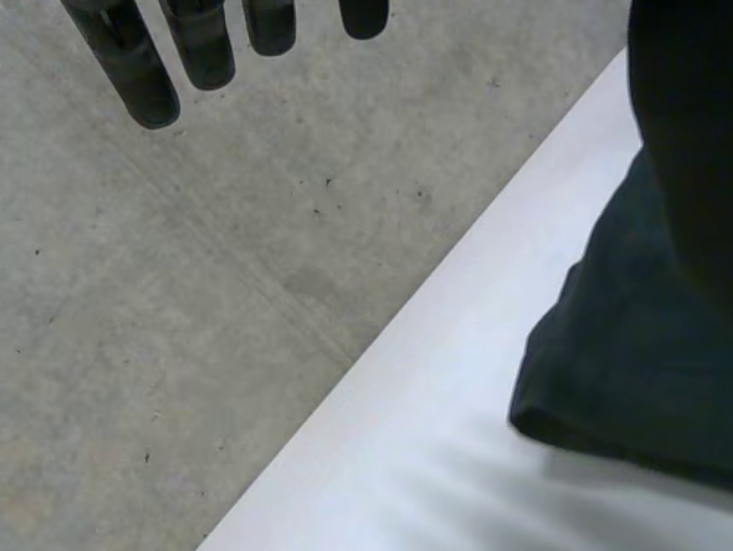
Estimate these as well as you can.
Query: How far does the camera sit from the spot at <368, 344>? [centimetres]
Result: 68 centimetres
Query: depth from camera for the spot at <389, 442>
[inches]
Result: 17 inches
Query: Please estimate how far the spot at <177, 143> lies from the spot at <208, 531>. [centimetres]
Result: 40 centimetres
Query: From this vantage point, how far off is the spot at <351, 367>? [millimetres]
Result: 667 millimetres
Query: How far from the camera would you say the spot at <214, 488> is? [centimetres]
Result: 61 centimetres
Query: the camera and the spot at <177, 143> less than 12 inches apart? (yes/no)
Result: No
